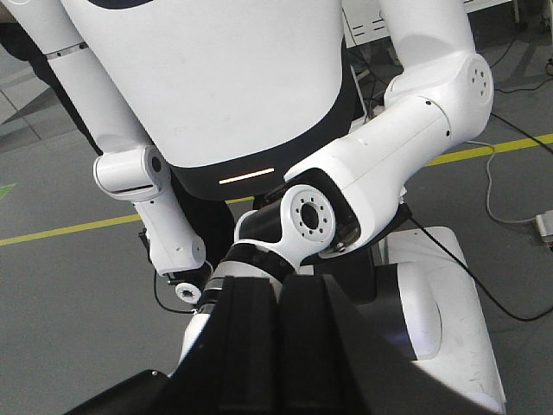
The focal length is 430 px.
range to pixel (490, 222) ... 54.2 in
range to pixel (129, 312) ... 68.9 in
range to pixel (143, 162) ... 25.9 in
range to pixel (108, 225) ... 95.5 in
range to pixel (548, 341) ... 40.7 in
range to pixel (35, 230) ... 109.4 in
